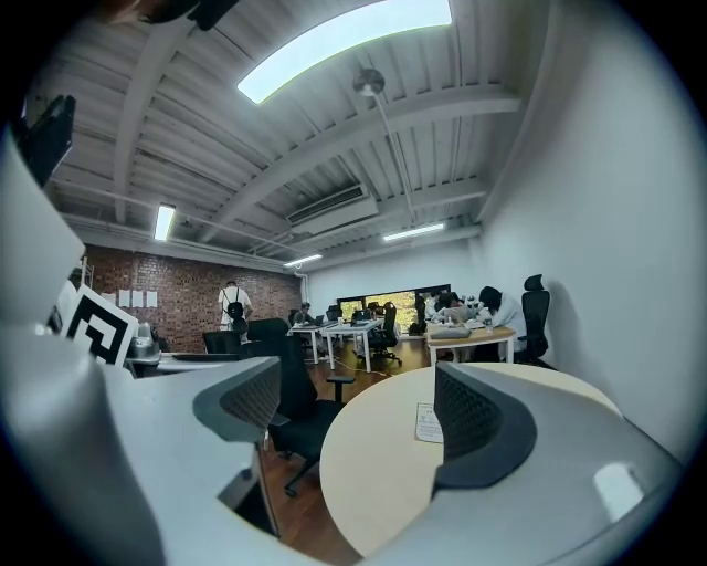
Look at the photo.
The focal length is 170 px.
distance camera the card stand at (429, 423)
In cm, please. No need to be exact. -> 37 centimetres
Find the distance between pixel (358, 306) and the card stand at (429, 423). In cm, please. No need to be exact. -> 459 centimetres
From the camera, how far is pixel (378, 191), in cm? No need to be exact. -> 254 centimetres
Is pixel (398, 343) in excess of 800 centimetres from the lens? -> no
